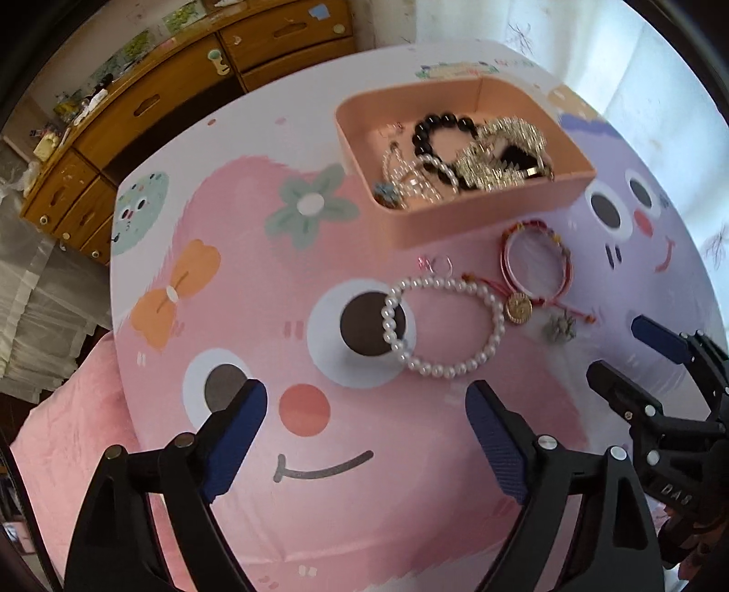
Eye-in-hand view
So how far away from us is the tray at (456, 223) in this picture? It's about 6.6 inches away.
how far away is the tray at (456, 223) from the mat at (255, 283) Straight line: 5.7 inches.
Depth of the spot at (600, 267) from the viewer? 6.6 inches, roughly.
